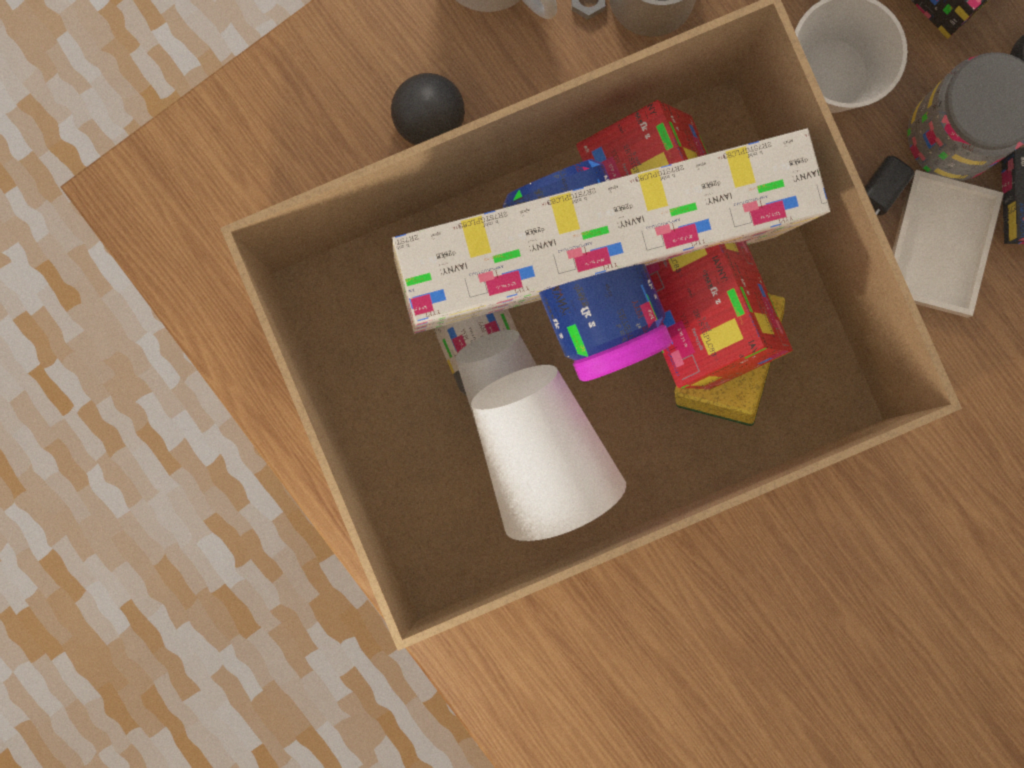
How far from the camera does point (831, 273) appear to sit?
1382mm

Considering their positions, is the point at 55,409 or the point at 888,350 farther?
the point at 55,409

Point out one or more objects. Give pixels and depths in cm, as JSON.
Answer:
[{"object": "ball", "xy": [426, 107], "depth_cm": 137.7}, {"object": "cup", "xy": [543, 455], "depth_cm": 122.3}]

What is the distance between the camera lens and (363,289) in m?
1.42

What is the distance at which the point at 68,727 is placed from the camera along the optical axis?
6.548ft

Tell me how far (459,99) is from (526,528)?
0.35 m

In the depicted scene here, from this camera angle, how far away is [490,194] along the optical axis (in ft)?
4.68

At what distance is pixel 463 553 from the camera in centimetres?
140.8

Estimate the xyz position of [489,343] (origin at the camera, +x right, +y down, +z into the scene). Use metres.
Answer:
(-0.016, -0.029, 1.318)

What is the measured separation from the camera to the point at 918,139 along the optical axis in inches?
54.99

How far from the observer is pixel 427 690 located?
2.00 meters

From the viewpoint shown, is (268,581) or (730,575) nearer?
(730,575)

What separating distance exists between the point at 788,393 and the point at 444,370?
266mm

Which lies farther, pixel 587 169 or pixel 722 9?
pixel 722 9

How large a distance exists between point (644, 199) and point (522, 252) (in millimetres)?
87

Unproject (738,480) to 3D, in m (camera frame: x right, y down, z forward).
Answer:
(0.174, 0.074, 1.413)

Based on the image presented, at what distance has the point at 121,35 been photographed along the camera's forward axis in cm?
204.6

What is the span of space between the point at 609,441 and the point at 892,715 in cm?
30.1
